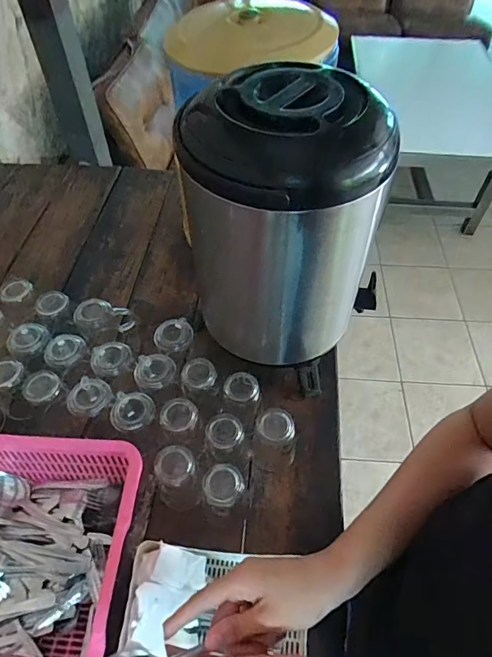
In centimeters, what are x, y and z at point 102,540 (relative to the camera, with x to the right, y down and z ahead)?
(-18.7, 27.7, 55.3)

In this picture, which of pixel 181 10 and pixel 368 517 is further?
pixel 181 10

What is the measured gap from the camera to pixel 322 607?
0.322 metres

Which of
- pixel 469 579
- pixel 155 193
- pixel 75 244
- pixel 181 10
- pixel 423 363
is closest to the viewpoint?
pixel 469 579

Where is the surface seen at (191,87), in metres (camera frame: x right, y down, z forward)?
(-0.080, -0.354, 0.620)

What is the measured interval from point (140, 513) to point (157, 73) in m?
1.584

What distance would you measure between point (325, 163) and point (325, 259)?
116mm

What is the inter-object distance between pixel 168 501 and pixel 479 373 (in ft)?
4.227

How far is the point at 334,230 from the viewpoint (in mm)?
447

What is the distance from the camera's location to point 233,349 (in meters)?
0.633

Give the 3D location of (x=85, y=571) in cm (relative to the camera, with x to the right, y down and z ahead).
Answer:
(-20.1, 30.3, 52.9)

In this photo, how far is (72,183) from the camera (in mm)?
1049

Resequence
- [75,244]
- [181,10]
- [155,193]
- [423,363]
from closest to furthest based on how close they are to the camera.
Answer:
[75,244] < [155,193] < [423,363] < [181,10]

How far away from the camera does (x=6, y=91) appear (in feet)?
4.586

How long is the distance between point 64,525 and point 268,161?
20.61 inches

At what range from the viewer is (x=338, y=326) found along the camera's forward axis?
2.027 feet

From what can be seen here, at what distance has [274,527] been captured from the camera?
580mm

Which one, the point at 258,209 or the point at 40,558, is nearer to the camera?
the point at 258,209

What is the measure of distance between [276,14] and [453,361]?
1.265 m

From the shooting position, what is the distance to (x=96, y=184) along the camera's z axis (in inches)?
40.92

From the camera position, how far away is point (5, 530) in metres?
0.555

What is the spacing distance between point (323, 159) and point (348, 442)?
1141 millimetres

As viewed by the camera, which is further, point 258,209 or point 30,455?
point 30,455
